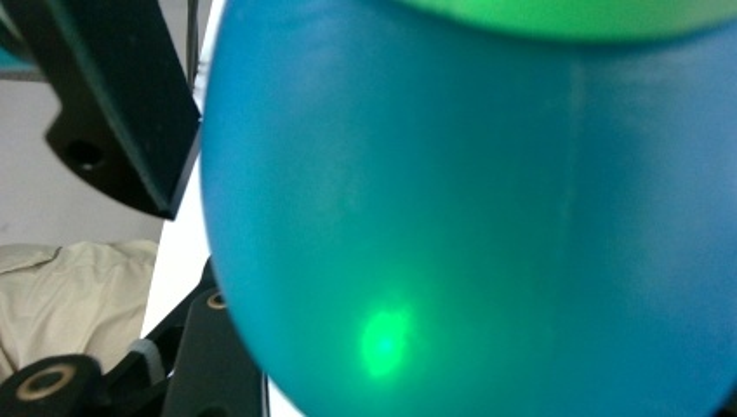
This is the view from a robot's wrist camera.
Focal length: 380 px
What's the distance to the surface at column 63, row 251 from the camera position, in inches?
14.9 inches

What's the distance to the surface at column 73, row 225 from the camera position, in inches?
35.3 inches

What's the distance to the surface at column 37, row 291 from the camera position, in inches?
13.6 inches

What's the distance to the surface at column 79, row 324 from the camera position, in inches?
13.3 inches

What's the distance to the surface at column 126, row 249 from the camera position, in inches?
15.5 inches

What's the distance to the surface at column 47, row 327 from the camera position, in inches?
13.2 inches

